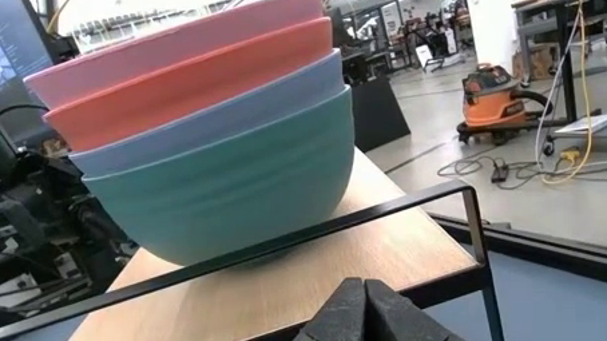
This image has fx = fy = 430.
Can you tell me the distance from the gripper's fingers to the plain bowls seen at (x=218, y=134)? Answer: It's 109 millimeters.
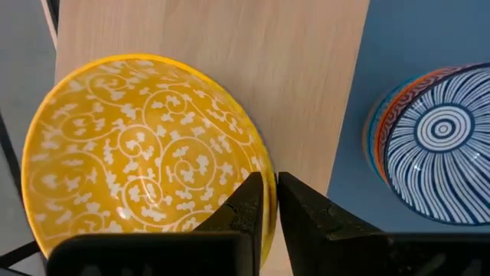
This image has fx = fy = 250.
Can you tell me the distance from the gripper's fingers to the yellow patterned bowl seen at (x=138, y=153)? Answer: It's 83 millimeters.
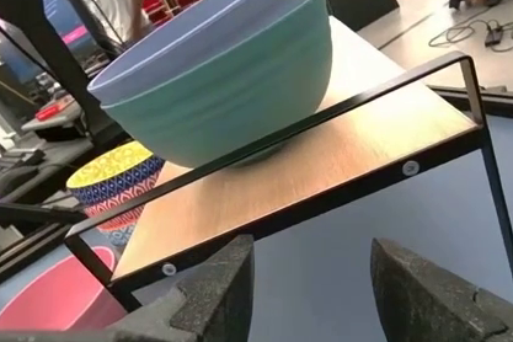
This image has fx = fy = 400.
Can you tell me the distance from the gripper's fingers to the green bowl seen at (x=229, y=91)? Answer: It's 120 millimeters.
